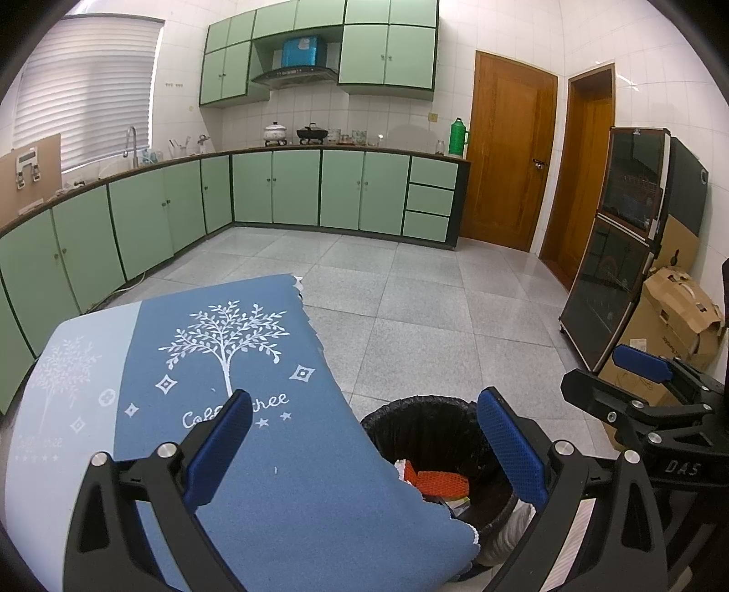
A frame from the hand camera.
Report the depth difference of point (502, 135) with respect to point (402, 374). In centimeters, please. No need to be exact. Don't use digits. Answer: ninety-nine centimetres
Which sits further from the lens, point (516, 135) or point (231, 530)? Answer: point (516, 135)
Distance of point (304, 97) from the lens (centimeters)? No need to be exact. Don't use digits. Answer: two hundred fourteen centimetres
